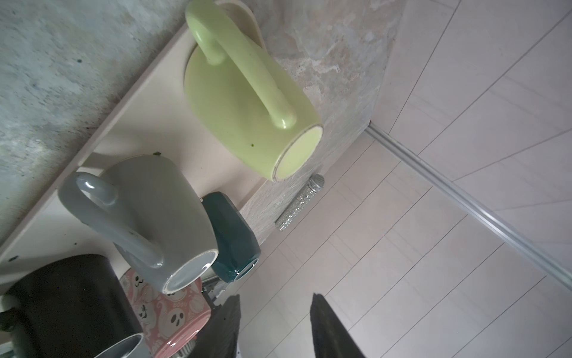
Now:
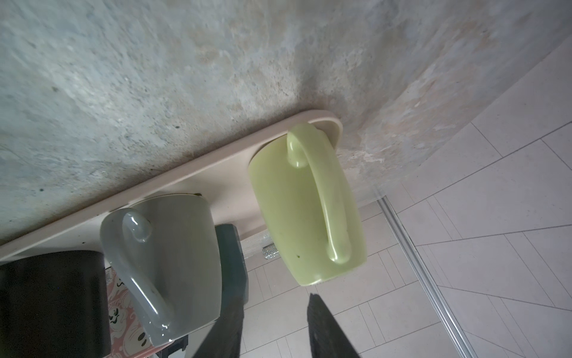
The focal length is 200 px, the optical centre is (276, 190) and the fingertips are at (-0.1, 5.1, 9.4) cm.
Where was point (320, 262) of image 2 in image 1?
[271, 138]
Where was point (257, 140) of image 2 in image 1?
[167, 51]
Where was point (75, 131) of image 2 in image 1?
out of view
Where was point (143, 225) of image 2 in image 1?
[104, 186]
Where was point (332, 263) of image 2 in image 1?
[282, 132]
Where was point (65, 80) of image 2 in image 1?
out of view
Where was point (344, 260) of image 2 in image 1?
[290, 123]
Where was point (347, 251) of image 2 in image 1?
[289, 111]
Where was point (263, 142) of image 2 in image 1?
[175, 52]
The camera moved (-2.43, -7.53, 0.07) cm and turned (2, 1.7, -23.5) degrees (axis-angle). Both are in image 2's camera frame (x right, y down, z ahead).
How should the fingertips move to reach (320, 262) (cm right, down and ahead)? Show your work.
Match in image 1: (271, 138)
Lens distortion: small
Corrected for the turn = (271, 138) rotated by (-2, -1.7, 23.5) degrees = (285, 146)
Shift in y = 146 - 262 = -116 px
Pixels from centre = 146 - 190 = -44 px
Depth = (focal length · move down - pixels from centre · move ahead) / shift = (200 · (-7.53) - (-44) · 0.07) / (-116) = (-1506 - (-3.08)) / (-116) = -1502.92 / (-116) = 13.0 cm
Right of the camera ≈ 2.9 cm
Down from the camera ≈ 4.4 cm
From the fingertips = (right, down, depth) - fingertips = (2.9, 4.4, 13.0) - (-0.1, 5.1, 9.4) = (3.0, -0.7, 3.6) cm
Between the fingers? no
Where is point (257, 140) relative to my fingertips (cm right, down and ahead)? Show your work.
Match in image 1: (167, 51)
Lens distortion: small
Corrected for the turn = (167, 51) rotated by (-2, -1.7, 23.5) degrees = (225, 27)
Shift in y = 27 - 140 = -113 px
Pixels from centre = 27 - 190 = -163 px
Depth = (focal length · move down - pixels from centre · move ahead) / shift = (200 · (-7.53) - (-163) · 0.07) / (-113) = (-1506 - (-11.41)) / (-113) = -1494.59 / (-113) = 13.2 cm
Right of the camera ≈ -1.3 cm
Down from the camera ≈ -3.1 cm
From the fingertips = (right, down, depth) - fingertips = (-1.3, -3.1, 13.2) - (-0.1, 5.1, 9.4) = (-1.2, -8.2, 3.8) cm
Between the fingers? no
